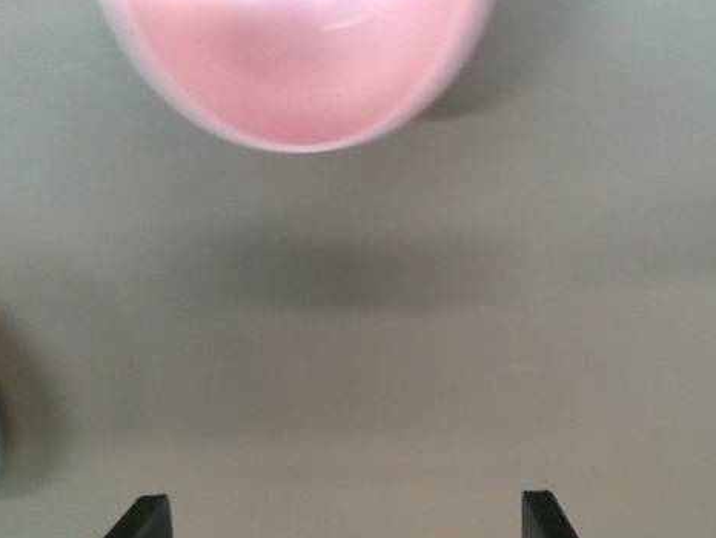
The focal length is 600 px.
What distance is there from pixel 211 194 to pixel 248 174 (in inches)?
0.97

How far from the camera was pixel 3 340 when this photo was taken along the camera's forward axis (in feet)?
1.30

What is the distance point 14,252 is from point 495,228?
282 mm

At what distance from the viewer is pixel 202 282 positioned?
341 mm

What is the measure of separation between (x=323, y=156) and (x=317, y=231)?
4.0 cm

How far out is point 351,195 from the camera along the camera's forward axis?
0.977ft

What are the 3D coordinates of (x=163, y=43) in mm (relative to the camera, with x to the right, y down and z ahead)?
(-82, -95, 258)

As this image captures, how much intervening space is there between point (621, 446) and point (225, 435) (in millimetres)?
241

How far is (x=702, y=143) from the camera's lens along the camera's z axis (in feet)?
0.82

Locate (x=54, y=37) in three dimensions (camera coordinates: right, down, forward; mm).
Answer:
(-149, -114, 301)

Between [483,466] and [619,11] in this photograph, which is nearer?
[619,11]

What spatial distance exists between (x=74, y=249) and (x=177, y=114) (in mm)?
111

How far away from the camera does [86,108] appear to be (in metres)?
0.31

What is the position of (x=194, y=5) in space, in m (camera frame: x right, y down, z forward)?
(-0.070, -0.113, 0.260)

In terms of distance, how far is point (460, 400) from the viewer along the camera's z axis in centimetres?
33.2

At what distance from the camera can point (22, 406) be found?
41.8 centimetres

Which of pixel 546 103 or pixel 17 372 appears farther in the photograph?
pixel 17 372

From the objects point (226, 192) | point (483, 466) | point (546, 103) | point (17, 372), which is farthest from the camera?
point (17, 372)

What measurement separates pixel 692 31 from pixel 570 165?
0.230 ft

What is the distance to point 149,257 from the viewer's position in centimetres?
34.2

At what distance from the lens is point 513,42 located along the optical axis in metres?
0.25

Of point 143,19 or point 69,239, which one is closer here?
point 143,19

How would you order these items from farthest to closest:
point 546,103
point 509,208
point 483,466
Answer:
point 483,466
point 509,208
point 546,103
